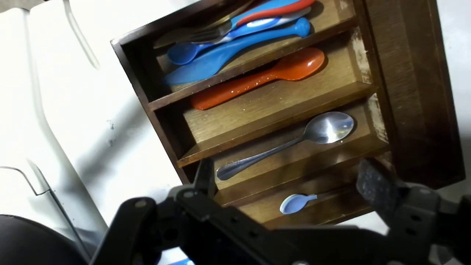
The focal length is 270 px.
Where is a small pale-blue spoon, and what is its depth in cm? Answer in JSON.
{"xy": [294, 204], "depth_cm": 36.2}
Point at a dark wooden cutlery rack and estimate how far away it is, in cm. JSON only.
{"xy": [417, 92], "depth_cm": 31.5}
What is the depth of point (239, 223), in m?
0.090
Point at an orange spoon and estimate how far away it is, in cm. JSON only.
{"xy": [300, 65], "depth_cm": 30.6}
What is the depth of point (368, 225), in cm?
37.7
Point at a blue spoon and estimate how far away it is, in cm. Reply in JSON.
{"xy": [183, 53], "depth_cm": 30.0}
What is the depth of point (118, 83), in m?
0.326
